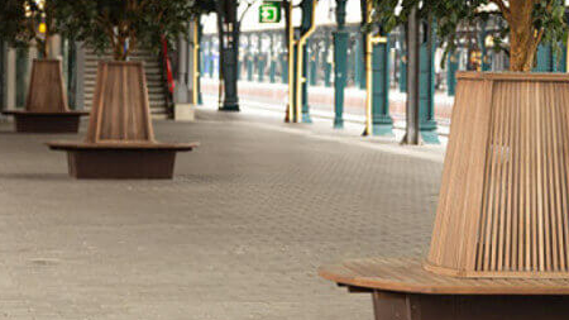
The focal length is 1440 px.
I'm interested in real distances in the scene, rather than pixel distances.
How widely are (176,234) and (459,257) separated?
5.79 meters

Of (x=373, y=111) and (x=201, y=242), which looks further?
(x=373, y=111)

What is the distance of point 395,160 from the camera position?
77.3ft

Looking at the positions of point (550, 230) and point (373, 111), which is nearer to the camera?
point (550, 230)

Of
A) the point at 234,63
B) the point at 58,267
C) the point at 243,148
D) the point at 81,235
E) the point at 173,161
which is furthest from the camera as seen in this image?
the point at 234,63

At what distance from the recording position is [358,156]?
80.0ft

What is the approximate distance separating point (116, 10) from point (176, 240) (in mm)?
7903

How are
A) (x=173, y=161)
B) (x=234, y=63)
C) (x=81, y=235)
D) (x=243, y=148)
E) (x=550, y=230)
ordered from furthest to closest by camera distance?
1. (x=234, y=63)
2. (x=243, y=148)
3. (x=173, y=161)
4. (x=81, y=235)
5. (x=550, y=230)

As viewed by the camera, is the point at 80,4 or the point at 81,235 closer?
the point at 81,235

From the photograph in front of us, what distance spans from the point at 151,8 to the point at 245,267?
956cm

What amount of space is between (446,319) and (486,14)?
1.71 meters

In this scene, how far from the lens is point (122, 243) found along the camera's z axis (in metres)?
11.8

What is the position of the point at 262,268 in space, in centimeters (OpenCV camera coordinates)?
(-16, 79, 1044)

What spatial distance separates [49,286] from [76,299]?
1.87 feet

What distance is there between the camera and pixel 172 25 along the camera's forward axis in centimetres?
1981

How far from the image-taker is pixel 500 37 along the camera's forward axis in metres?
7.82

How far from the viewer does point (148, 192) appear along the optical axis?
16802 mm

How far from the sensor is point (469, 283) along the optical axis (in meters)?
6.84

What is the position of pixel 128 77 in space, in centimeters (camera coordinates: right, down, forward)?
(-206, -108, 1891)

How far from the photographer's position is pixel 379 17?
730 centimetres

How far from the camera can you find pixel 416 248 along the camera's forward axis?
1159 centimetres

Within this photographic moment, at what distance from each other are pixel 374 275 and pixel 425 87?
2246 centimetres

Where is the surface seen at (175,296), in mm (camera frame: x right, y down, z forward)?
(-691, 863, 9092)
